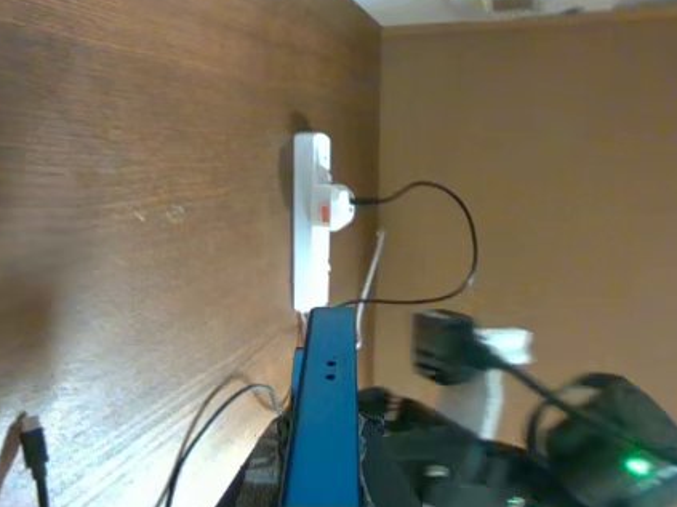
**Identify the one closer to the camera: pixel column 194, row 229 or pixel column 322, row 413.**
Pixel column 322, row 413.

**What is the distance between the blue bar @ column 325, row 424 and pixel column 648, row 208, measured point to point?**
Approximately 89.2 cm.

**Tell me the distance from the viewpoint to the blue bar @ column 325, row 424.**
Approximately 8.4 cm.

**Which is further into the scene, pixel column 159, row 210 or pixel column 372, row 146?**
Pixel column 372, row 146.

